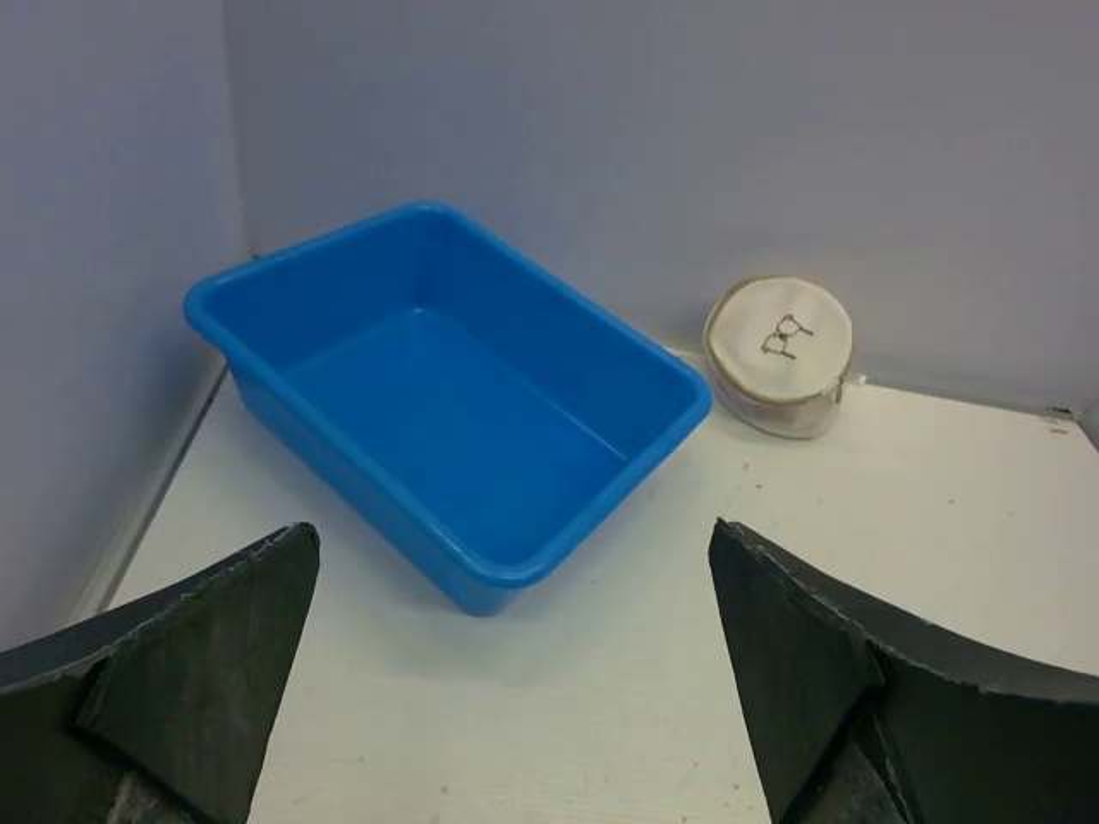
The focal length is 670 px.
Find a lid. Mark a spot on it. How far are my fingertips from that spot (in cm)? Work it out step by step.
Where the fingertips would meet: at (523, 528), depth ≈ 14.8 cm
Lid: at (780, 335), depth ≈ 74.7 cm
Ahead = object depth − fingertip depth = 74.7 − 14.8 = 59.9 cm
Right of the fingertips ≈ 25.4 cm
Down from the fingertips ≈ -11.6 cm
Distance = √(ahead² + right² + down²) = √(59.9² + 25.4² + (-11.6)²) = 66.1 cm
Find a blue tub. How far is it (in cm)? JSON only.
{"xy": [467, 399], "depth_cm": 71.7}
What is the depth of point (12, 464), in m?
0.422
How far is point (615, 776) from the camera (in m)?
0.492
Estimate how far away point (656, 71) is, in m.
0.647
